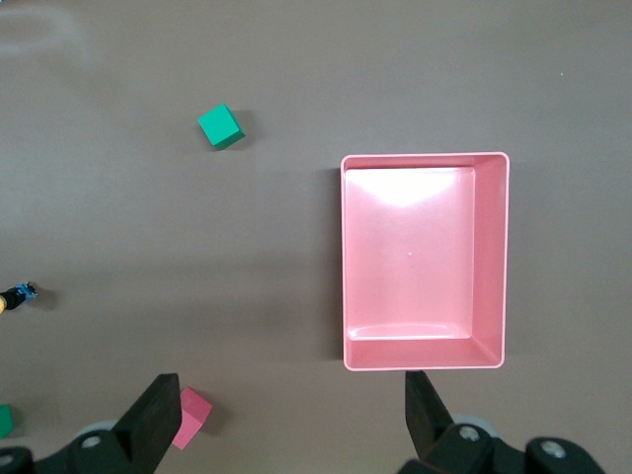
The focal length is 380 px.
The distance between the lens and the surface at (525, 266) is 655 mm.
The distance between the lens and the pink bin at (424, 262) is 658 mm.
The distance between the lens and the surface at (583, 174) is 637 mm.
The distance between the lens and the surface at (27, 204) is 663 mm.
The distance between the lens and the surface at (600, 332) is 663 mm.
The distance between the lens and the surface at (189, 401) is 667 mm.
